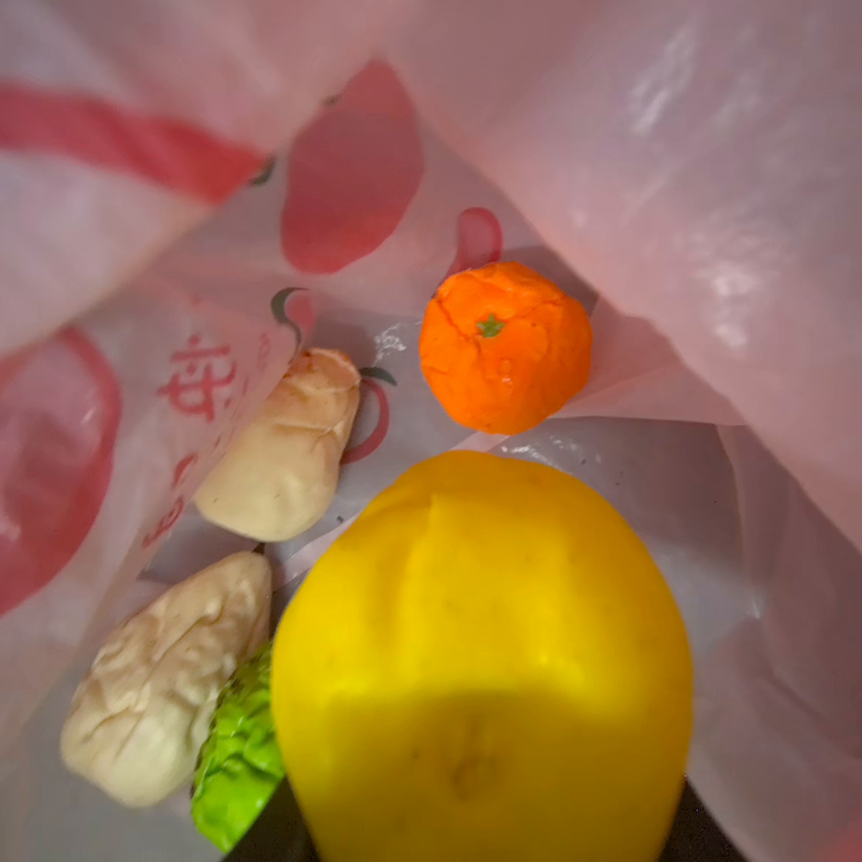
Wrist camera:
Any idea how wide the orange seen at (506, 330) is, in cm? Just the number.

6.1

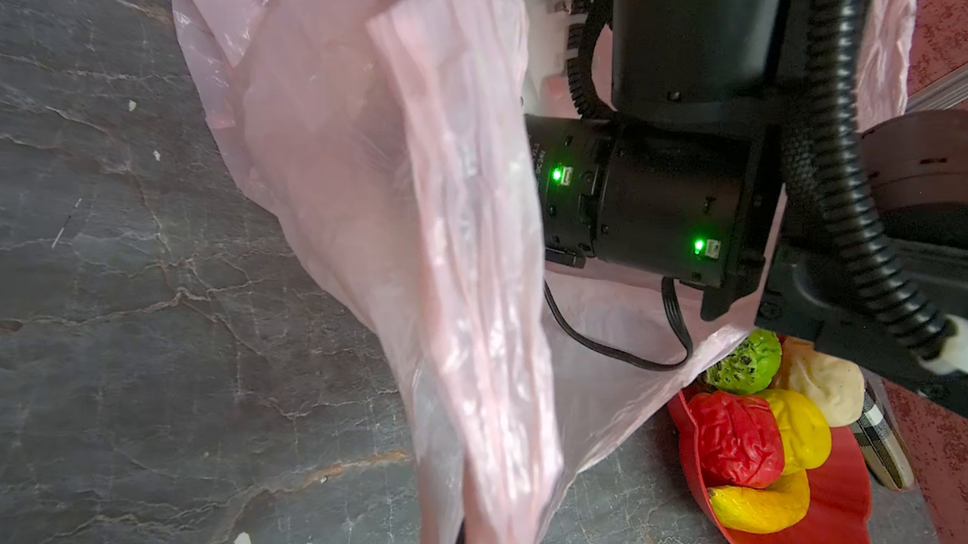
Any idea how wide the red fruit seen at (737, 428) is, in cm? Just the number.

5.7

